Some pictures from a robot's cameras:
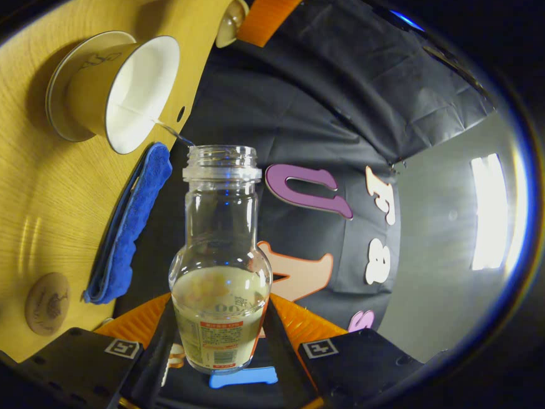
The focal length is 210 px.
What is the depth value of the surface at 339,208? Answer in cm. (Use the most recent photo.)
It's 78.5 cm away.
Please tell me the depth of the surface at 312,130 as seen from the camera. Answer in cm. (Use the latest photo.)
Roughly 92.7 cm from the viewpoint.
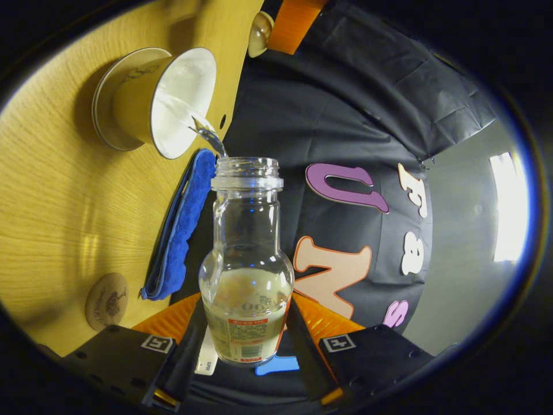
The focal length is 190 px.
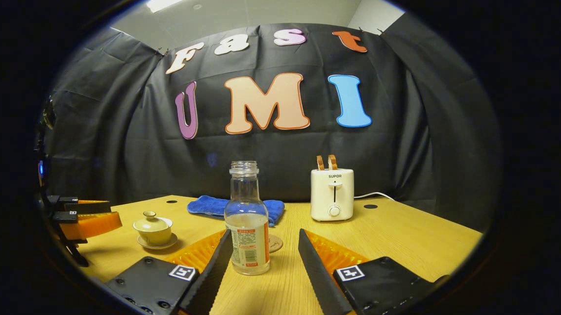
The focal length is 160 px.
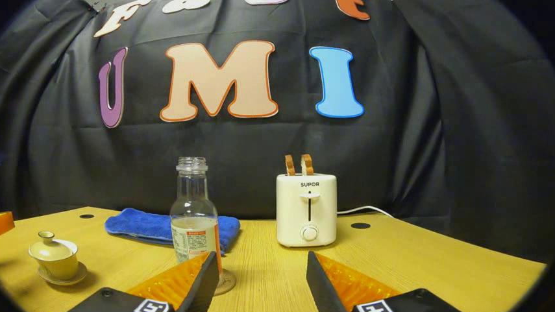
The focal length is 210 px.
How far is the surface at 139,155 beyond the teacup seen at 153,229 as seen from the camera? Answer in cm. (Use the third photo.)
Roughly 60.1 cm farther from the camera.
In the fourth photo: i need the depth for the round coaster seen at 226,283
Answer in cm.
It's about 23.7 cm away.
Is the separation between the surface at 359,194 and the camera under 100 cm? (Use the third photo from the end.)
yes
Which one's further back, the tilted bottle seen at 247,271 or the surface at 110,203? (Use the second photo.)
That would be the surface at 110,203.
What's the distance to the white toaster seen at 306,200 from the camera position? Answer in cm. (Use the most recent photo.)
The camera is 38.8 cm from the white toaster seen at 306,200.
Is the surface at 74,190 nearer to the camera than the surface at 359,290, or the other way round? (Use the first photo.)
the surface at 74,190
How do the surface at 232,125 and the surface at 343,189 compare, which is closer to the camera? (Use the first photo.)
Looks like the surface at 232,125.
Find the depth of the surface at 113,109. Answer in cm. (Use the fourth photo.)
Approximately 58.4 cm.
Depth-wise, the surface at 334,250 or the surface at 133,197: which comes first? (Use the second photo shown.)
It's the surface at 133,197.
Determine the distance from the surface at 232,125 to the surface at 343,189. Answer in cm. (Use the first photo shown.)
That's roughly 58.0 cm.
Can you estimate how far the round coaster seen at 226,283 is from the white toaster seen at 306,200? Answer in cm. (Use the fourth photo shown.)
I get 22.5 cm.
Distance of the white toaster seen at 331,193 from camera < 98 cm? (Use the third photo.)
yes
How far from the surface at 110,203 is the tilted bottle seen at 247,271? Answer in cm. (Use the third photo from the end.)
16.2 cm or so.
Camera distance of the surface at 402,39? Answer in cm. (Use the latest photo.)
Roughly 63.1 cm.
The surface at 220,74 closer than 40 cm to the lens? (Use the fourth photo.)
no
